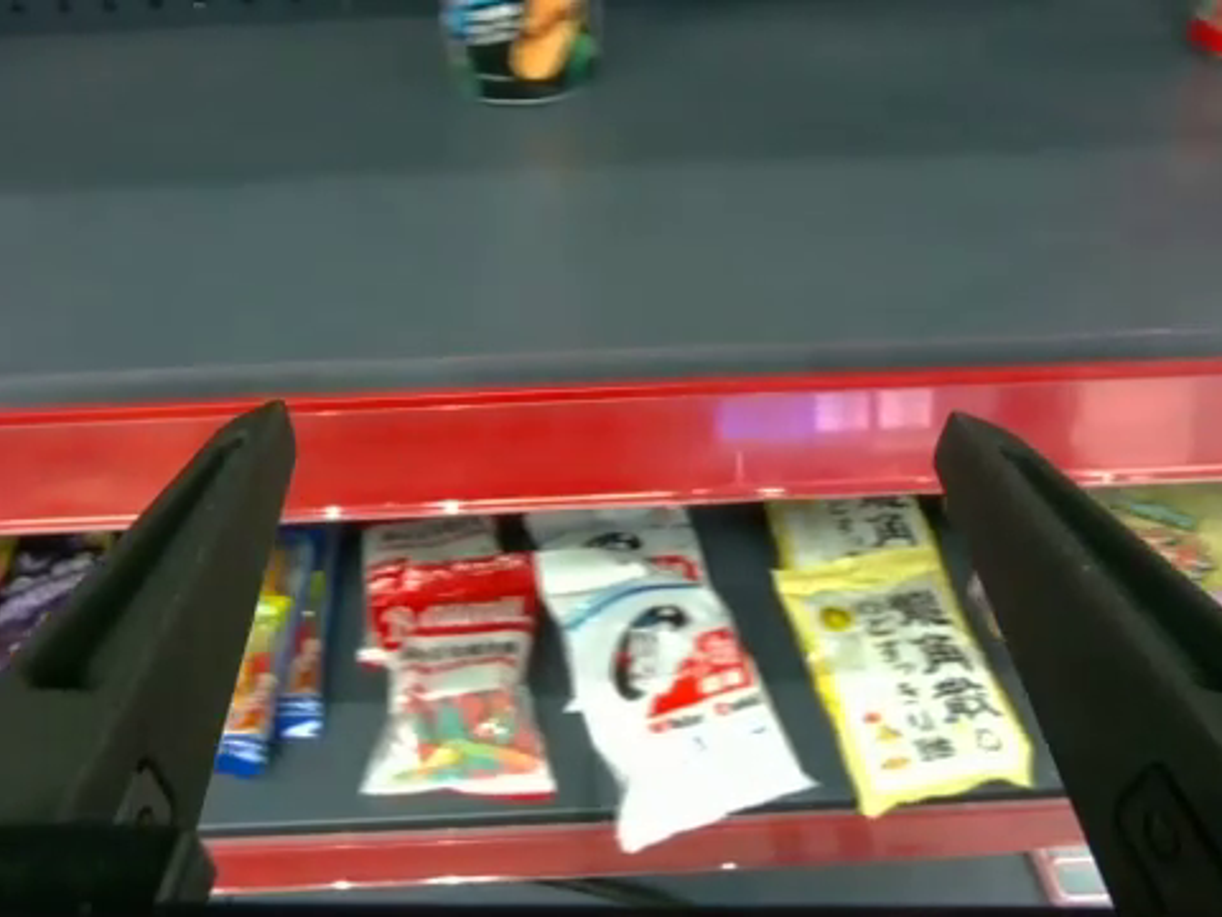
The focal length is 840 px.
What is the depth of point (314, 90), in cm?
33.3
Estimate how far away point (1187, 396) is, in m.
0.222
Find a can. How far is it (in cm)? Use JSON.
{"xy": [523, 42], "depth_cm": 30.6}
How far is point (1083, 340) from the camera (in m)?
0.222
